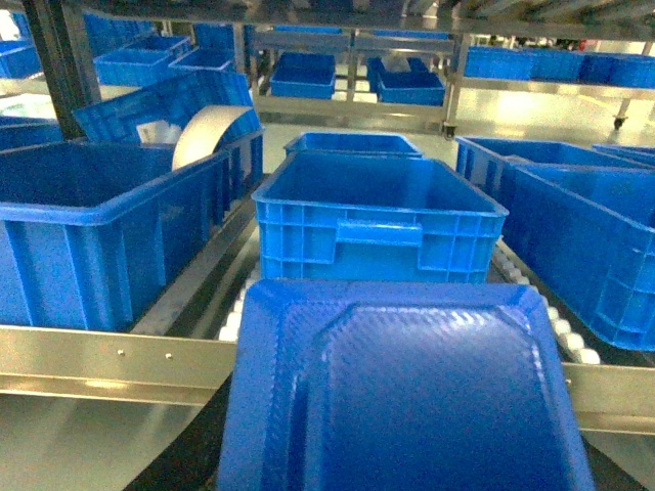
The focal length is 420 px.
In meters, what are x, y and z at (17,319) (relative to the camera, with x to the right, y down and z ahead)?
(-0.369, 0.073, 0.477)

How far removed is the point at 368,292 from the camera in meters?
0.08

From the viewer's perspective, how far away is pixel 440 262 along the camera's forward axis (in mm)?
520

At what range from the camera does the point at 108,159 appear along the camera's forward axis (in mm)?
857

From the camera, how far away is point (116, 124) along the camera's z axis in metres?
0.89

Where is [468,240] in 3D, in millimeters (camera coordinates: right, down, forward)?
(161, -19, 506)

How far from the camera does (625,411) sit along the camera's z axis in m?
0.49

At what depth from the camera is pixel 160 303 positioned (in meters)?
0.54

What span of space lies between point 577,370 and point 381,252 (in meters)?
0.26

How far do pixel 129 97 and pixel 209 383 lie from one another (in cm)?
67.2

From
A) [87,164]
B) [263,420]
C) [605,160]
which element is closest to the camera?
[263,420]

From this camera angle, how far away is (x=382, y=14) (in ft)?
3.52

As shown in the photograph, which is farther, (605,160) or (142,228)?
(605,160)

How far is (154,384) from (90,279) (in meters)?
0.15

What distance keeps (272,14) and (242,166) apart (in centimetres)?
40.9

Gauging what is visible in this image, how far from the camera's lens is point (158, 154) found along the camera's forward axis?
852 millimetres

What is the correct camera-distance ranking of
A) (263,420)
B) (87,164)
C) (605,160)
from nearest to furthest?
1. (263,420)
2. (87,164)
3. (605,160)

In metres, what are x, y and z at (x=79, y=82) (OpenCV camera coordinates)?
(-0.634, -0.431, 1.012)

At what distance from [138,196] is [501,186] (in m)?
0.73

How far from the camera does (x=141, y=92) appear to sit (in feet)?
2.82

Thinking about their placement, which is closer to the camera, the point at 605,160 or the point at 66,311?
the point at 66,311

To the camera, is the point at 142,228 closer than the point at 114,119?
Yes

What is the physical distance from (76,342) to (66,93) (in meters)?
0.84
